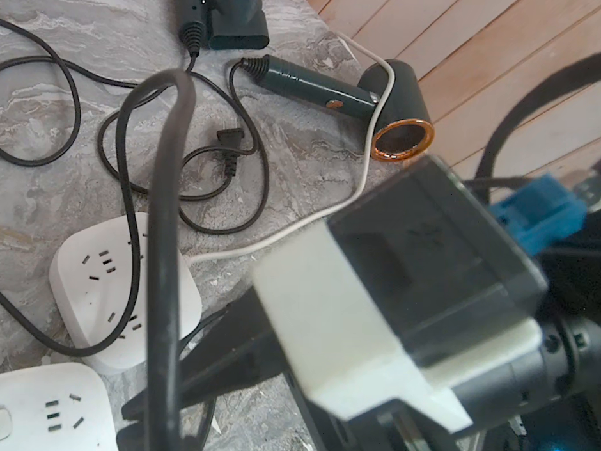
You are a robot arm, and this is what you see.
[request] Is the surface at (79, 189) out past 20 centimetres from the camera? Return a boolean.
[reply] True
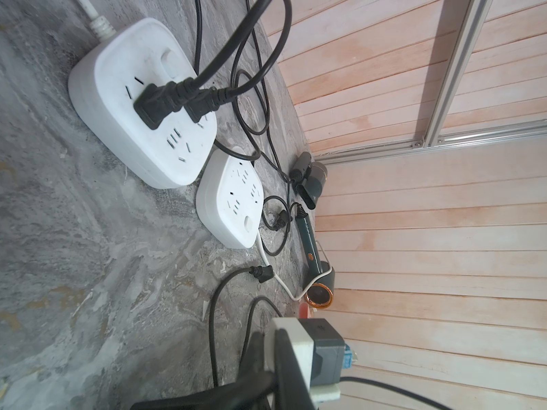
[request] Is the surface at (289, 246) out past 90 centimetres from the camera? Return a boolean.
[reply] False
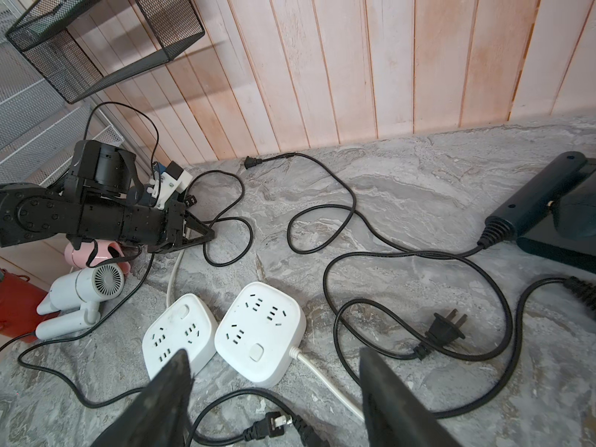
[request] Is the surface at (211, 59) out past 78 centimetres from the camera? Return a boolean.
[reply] False
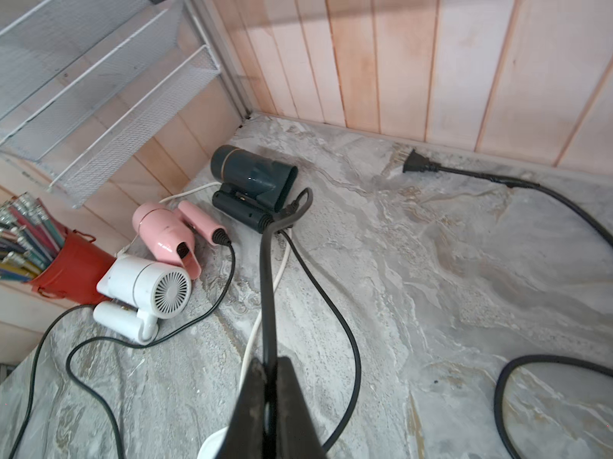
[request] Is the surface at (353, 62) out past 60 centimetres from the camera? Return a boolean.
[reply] False
